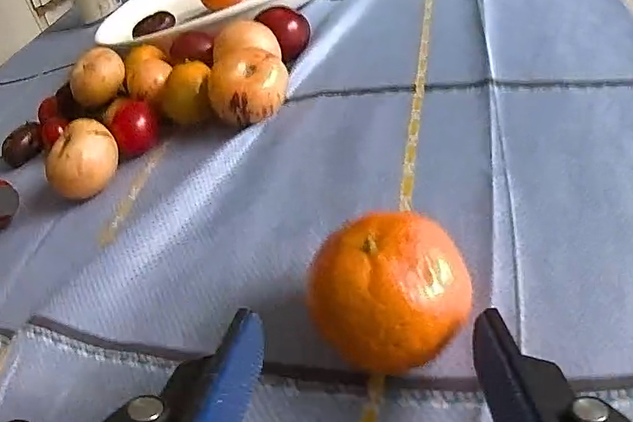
Once the photo is flipped top to bottom, which side of the frame holds the dark brown fruit near (21,144), left or right?
A. left
B. right
=> A
Reading the image from its left edge, does the dark brown fruit near (21,144) come later than the orange near (387,285)?
A. no
B. yes
=> A
If you index the photo as a matrix with rows counted from the top, does the orange near (387,285) sit in a later row than the dark brown fruit near (21,144)?
A. no
B. yes
=> B
